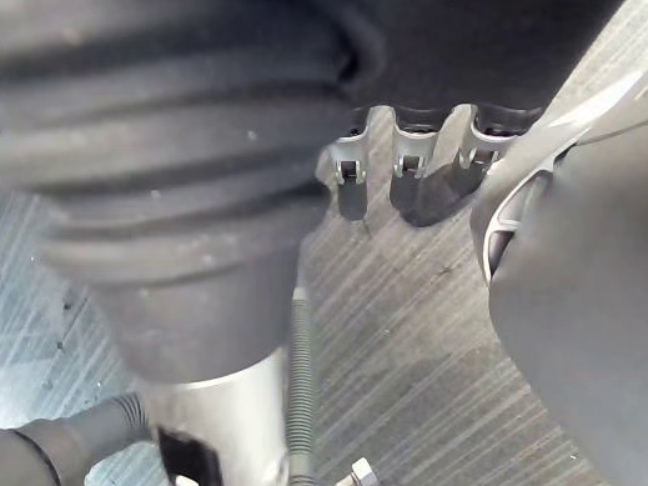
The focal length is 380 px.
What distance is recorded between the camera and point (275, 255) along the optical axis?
0.210ft

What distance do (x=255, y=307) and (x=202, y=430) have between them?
0.089 ft

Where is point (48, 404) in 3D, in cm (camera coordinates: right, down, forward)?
(-61.7, 36.1, 81.4)

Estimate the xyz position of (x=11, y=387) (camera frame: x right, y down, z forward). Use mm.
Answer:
(-717, 333, 836)

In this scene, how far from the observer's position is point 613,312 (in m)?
0.102

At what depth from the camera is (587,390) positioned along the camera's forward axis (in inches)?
4.24

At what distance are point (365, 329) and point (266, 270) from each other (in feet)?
1.894

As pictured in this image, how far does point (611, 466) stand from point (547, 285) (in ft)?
0.184

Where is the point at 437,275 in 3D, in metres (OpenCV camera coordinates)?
(0.174, 0.051, 0.578)

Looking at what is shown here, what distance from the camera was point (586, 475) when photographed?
0.561m

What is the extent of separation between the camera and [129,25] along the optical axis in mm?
47

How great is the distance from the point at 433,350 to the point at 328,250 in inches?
9.13

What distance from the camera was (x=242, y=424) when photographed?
0.242 ft

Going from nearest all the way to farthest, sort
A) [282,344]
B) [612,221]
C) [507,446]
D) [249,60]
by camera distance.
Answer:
[249,60]
[282,344]
[612,221]
[507,446]

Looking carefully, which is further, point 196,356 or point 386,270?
point 386,270

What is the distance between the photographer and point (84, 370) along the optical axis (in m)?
0.772

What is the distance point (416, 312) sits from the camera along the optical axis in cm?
59.3

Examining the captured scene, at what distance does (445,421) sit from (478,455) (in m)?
0.078

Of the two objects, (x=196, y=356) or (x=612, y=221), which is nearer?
(x=196, y=356)

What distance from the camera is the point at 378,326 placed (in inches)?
24.09

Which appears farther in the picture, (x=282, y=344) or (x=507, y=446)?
(x=507, y=446)

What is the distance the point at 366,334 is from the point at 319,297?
0.100 m

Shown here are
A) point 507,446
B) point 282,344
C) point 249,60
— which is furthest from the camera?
point 507,446
